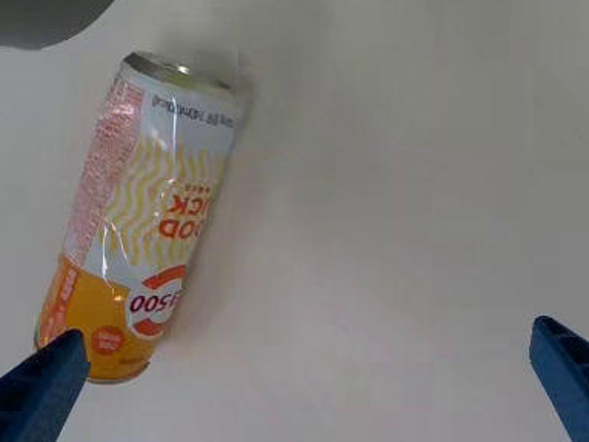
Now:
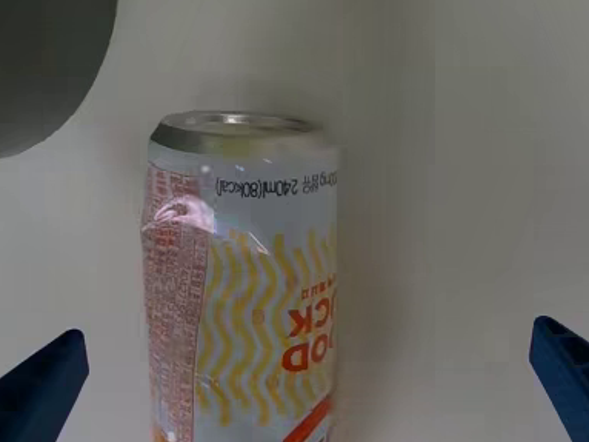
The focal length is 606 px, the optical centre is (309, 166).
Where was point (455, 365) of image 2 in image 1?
[275, 279]
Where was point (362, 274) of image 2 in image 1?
[235, 201]
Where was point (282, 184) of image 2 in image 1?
[194, 111]
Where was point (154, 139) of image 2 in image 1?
[126, 60]
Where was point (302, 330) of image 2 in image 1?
[177, 210]
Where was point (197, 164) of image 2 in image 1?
[146, 82]
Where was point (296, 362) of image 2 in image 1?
[167, 230]
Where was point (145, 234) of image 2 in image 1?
[100, 121]
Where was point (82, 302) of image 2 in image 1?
[37, 170]
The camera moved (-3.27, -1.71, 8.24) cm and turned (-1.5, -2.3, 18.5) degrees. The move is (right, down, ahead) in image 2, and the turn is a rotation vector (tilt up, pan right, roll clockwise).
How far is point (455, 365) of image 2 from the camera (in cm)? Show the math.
Match in image 1: (275, 279)
Lens distortion: small
Without the rotation = (275, 279) rotated by (1.5, 2.3, -18.5) degrees = (334, 264)
Parallax in x = 334 − 455 = -121 px
Pixels from centre = 334 − 309 = 25 px
Depth = (focal length × move right − pixels from centre × move ahead) / parallax = (606 × (-3.27) − 25 × 8.24) / (-121) = (-1981.62 − 206) / (-121) = -2187.62 / (-121) = 18.1 cm
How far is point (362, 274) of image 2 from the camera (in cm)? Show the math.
Match in image 1: (235, 201)
Lens distortion: small
Without the rotation = (235, 201) rotated by (1.5, 2.3, -18.5) degrees = (272, 203)
Parallax in x = 272 − 362 = -90 px
Pixels from centre = 272 − 309 = -37 px
Depth = (focal length × move right − pixels from centre × move ahead) / parallax = (606 × (-3.27) − (-37) × 8.24) / (-90) = (-1981.62 − (-304.88)) / (-90) = -1676.74 / (-90) = 18.6 cm
